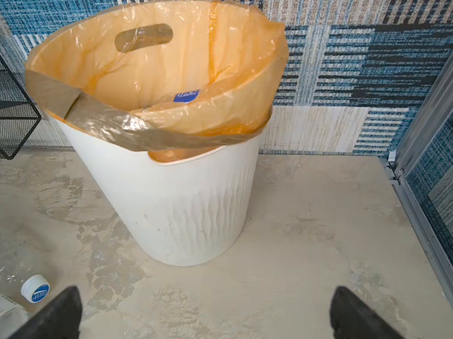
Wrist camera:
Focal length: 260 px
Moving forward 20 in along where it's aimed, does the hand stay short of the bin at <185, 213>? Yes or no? No.
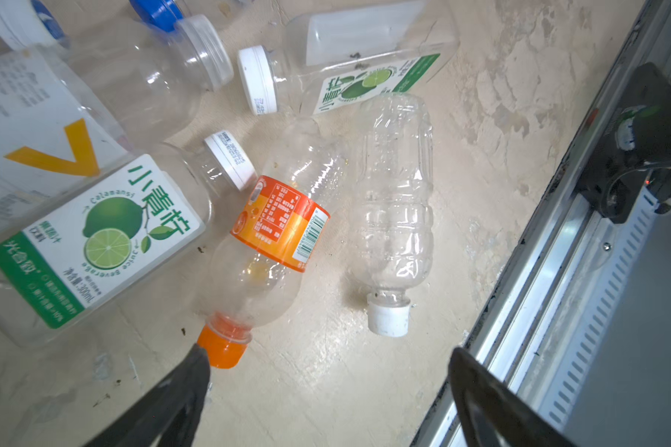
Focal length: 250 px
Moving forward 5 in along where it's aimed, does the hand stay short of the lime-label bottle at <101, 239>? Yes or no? No.
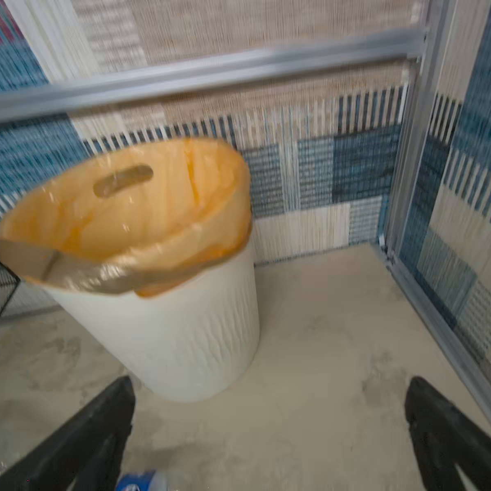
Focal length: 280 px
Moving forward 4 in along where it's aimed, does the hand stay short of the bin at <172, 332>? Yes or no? Yes.
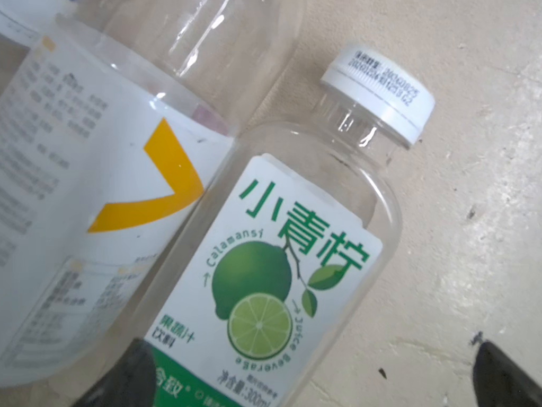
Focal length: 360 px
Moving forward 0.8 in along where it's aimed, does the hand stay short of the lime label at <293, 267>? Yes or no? Yes.
